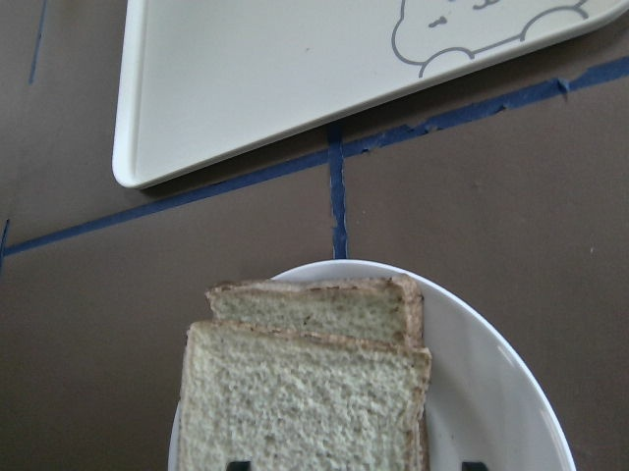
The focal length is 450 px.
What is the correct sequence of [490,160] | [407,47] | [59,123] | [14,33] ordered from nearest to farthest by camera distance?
[490,160] < [407,47] < [59,123] < [14,33]

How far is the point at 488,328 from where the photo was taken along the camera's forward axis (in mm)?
183

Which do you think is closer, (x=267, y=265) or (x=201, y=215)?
(x=267, y=265)

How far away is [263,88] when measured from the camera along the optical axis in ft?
1.064

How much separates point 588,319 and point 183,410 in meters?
0.182

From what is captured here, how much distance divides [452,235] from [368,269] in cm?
5.0

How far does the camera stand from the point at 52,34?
52.9 cm

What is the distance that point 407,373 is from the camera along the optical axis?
0.186 meters

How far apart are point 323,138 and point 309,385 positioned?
15.7 cm

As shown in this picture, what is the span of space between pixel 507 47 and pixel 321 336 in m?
0.173

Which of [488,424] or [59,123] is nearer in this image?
[488,424]

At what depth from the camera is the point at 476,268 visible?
0.222 meters

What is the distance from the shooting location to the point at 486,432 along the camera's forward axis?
18.5 cm

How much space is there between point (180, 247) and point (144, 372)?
0.299 feet

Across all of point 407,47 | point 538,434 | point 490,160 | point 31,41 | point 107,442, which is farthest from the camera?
point 31,41

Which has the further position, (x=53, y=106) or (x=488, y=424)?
(x=53, y=106)

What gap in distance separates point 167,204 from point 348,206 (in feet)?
0.519

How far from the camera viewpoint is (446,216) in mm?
236

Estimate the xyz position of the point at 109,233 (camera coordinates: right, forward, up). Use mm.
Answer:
(-173, 381, 1)

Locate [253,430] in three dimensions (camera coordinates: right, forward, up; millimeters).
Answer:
(-27, 195, -84)

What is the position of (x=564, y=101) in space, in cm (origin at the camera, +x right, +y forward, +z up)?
(12.0, 21.9, 6.4)

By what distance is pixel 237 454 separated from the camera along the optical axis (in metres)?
0.195

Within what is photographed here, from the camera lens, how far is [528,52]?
0.230 meters
